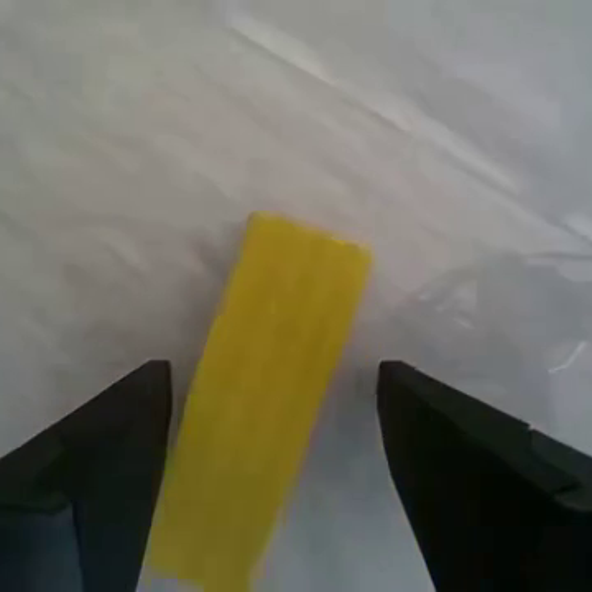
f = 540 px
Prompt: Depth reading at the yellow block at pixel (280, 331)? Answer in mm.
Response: 103 millimeters

